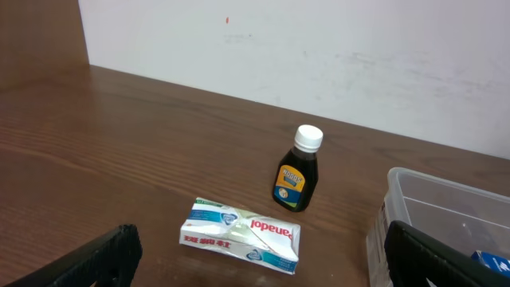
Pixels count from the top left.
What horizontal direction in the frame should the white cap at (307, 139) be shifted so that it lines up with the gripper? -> left
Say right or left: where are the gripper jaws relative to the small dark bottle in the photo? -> left
